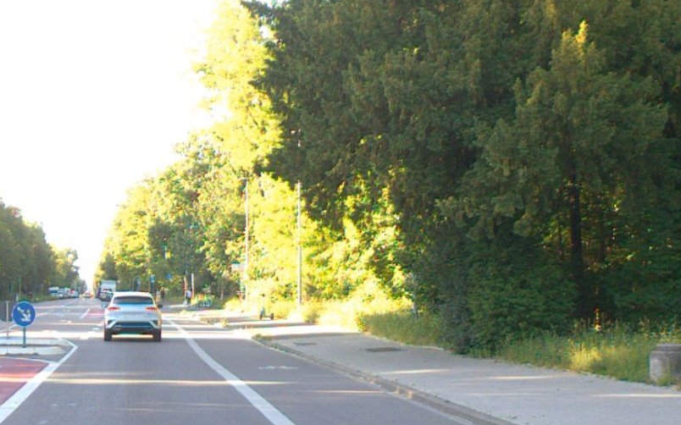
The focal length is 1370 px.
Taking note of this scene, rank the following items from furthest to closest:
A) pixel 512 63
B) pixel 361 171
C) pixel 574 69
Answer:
pixel 361 171
pixel 512 63
pixel 574 69

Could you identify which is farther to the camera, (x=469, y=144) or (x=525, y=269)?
(x=525, y=269)

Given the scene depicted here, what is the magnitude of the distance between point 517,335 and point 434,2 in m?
6.47

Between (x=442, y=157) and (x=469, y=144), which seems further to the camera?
(x=442, y=157)

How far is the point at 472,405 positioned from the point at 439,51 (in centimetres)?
984

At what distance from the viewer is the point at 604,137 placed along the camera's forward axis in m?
24.5

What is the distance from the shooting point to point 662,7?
1046 inches

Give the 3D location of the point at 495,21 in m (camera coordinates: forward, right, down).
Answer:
(24.94, 2.73, -3.24)

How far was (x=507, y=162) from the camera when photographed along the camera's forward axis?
23.9 metres

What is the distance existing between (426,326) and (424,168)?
9.54 meters

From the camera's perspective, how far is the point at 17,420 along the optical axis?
51.5ft

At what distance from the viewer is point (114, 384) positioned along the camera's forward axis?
2202 cm

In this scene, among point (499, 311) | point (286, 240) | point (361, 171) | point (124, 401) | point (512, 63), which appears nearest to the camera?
point (124, 401)

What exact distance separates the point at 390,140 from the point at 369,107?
2.37 feet

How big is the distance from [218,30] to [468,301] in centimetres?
5245

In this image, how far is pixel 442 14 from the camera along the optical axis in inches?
1060

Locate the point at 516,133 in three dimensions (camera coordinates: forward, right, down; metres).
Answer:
(23.95, 2.99, -1.29)

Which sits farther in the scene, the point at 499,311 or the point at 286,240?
the point at 286,240

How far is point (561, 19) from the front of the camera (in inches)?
967

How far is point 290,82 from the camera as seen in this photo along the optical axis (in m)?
28.4

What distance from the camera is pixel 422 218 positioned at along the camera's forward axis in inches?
1197

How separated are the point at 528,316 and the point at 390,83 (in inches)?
230

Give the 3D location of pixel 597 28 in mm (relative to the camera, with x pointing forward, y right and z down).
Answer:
(25797, 4669, -3205)
